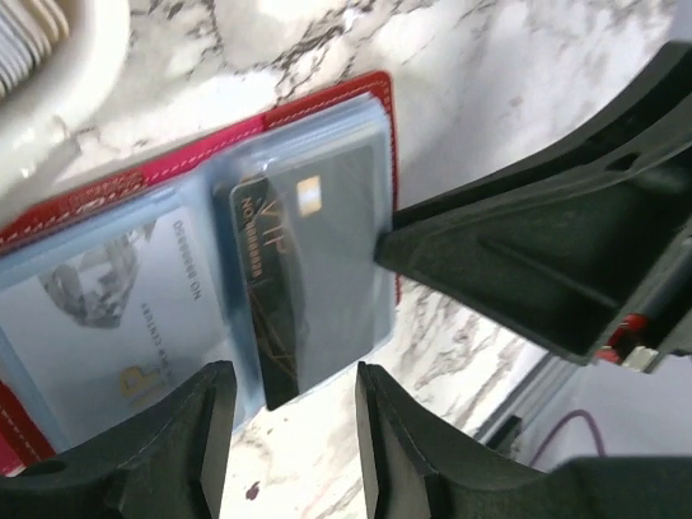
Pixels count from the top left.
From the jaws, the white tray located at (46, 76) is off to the left as seen in the photo.
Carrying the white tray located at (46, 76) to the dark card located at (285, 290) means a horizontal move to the right in the frame.
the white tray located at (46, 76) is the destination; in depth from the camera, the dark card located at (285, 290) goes closer
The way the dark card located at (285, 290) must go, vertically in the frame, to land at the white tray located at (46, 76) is up.
